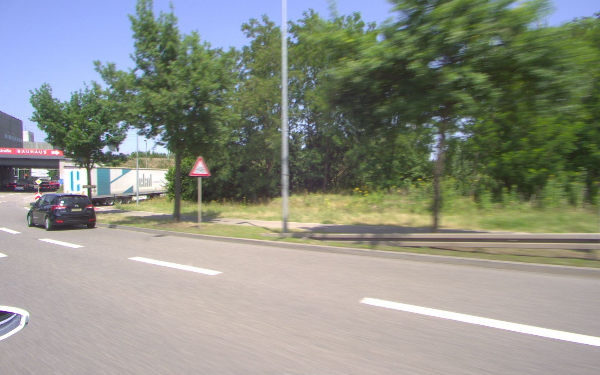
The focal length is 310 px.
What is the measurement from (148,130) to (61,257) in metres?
8.49

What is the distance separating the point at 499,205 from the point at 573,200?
2824mm

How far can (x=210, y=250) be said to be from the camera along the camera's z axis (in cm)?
847

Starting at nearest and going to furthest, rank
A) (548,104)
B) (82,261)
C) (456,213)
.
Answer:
1. (548,104)
2. (82,261)
3. (456,213)

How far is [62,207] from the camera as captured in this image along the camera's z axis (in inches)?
504

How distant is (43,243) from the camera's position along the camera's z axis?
9.59 metres

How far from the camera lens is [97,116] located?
18118 millimetres

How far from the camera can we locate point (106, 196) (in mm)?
31674

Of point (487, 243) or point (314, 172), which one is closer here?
point (487, 243)

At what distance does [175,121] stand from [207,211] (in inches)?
299

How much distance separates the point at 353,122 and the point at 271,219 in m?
7.57

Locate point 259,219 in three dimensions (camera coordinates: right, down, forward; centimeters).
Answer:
(-209, 129, 1576)

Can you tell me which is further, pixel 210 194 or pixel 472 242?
pixel 210 194

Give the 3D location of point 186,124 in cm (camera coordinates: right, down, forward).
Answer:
(-467, -271, 1260)

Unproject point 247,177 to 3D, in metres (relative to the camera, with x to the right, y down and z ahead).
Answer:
(-3.94, -1.11, 23.03)

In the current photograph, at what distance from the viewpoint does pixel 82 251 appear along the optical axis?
27.4ft

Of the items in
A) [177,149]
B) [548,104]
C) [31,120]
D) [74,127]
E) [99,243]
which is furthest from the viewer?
[31,120]

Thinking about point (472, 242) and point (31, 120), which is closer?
point (472, 242)

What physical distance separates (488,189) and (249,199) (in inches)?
664

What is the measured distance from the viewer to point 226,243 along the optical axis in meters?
9.81

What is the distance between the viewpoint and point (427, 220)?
12.8 meters

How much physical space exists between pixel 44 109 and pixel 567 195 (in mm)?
28189

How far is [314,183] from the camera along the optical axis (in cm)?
3261
